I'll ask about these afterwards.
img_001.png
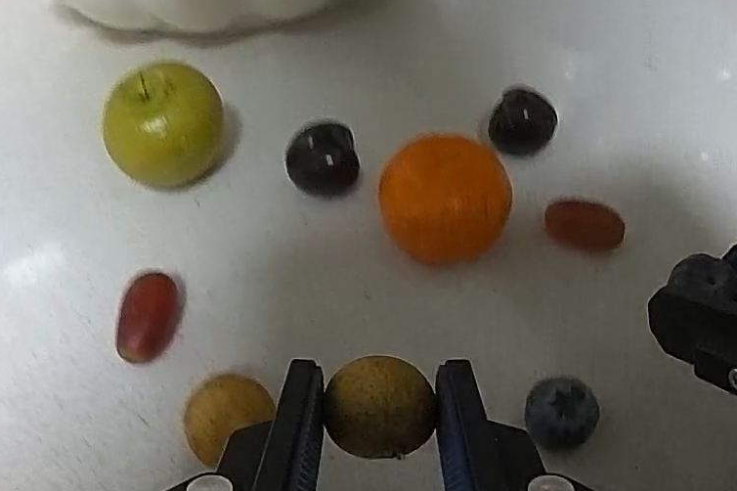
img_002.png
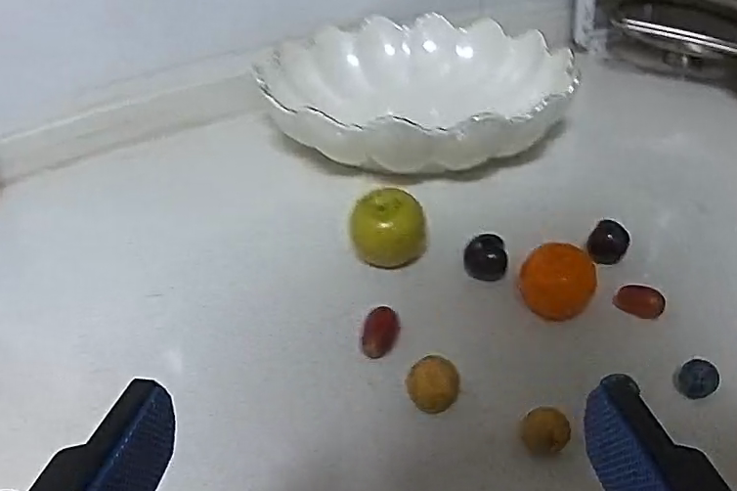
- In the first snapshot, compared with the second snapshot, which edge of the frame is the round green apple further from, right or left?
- right
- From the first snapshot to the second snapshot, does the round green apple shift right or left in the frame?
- right
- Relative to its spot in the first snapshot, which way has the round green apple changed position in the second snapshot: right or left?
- right
